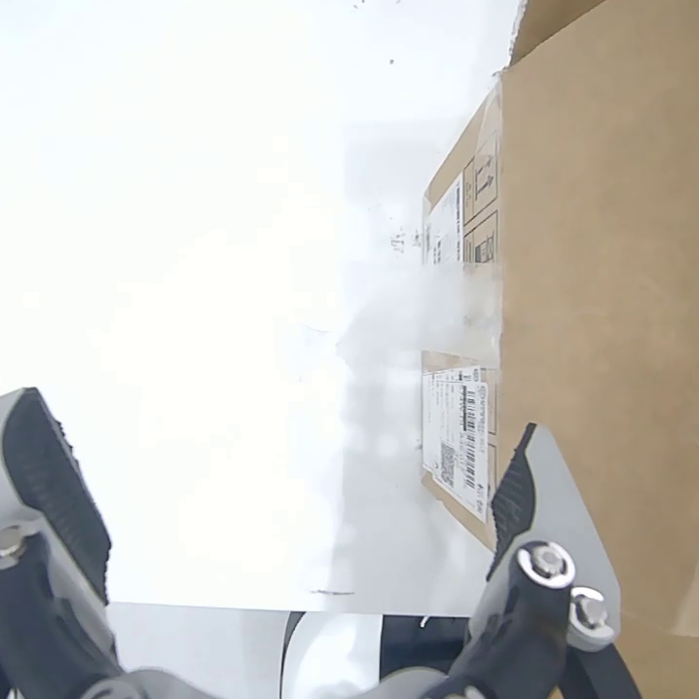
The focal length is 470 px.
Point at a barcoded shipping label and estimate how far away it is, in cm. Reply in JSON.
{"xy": [453, 406], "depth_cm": 30.4}
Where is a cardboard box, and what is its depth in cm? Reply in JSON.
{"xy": [669, 134], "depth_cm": 14.0}
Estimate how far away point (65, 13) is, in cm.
36.7
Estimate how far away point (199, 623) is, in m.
1.024
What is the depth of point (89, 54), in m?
0.369
